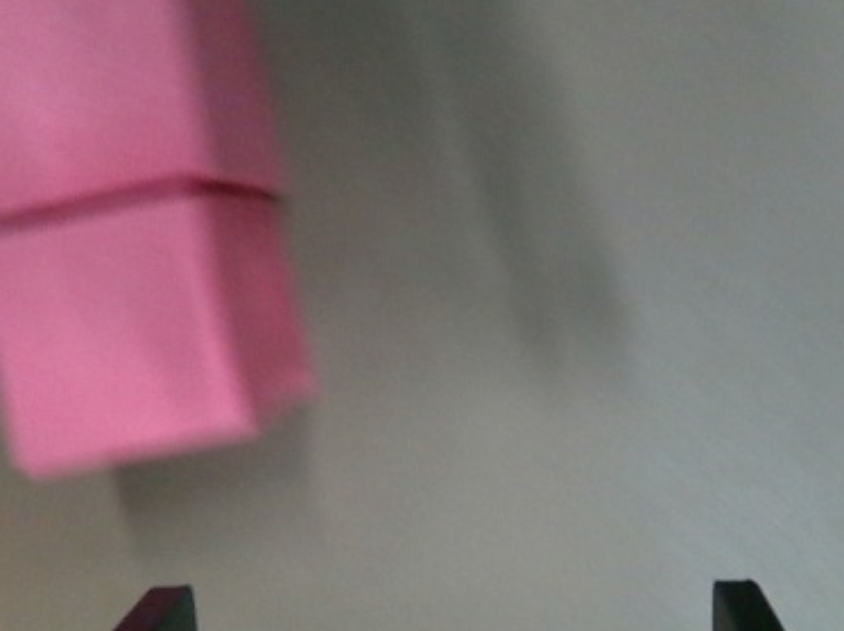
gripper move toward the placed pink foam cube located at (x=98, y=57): Left: 8.7 centimeters, up: 10.5 centimeters and forward: 5.5 centimeters
